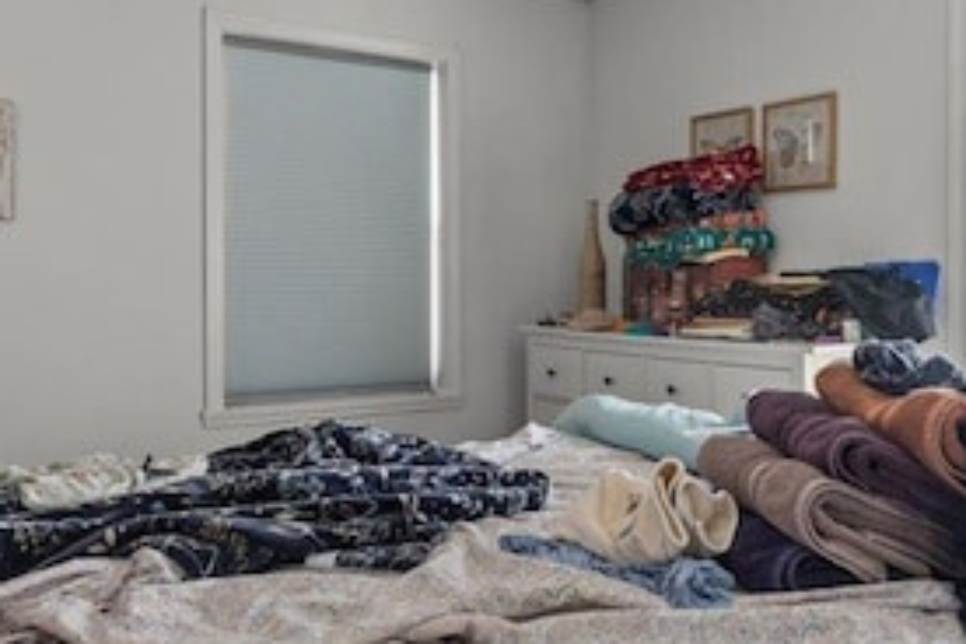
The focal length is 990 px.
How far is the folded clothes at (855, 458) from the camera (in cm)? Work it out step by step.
Edge pixels: (747, 402), (964, 511)
Physical size ≈ 34.3 cm
Size in the image = √((964 − 747)² + (511 − 402)²) = 243 px
Distance from the camera = focal length × physical size ÷ size in the image = 990 × 34.3 ÷ 243 = 139.7 cm
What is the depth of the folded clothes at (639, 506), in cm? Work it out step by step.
Edge pixels: (562, 521), (737, 504)
Physical size ≈ 26.1 cm
Size in the image = √((737 − 562)² + (521 − 504)²) = 176 px
Distance from the camera = focal length × physical size ÷ size in the image = 990 × 26.1 ÷ 176 = 146.8 cm
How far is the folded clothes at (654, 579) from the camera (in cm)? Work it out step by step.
Edge pixels: (504, 551), (734, 585)
Physical size ≈ 32.5 cm
Size in the image = √((734 − 504)² + (585 − 551)²) = 232 px
Distance from the camera = focal length × physical size ÷ size in the image = 990 × 32.5 ÷ 232 = 138.7 cm
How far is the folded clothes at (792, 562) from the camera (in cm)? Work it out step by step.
Edge pixels: (740, 514), (855, 584)
Physical size ≈ 18.7 cm
Size in the image = √((855 − 740)² + (584 − 514)²) = 135 px
Distance from the camera = focal length × physical size ÷ size in the image = 990 × 18.7 ÷ 135 = 137.1 cm
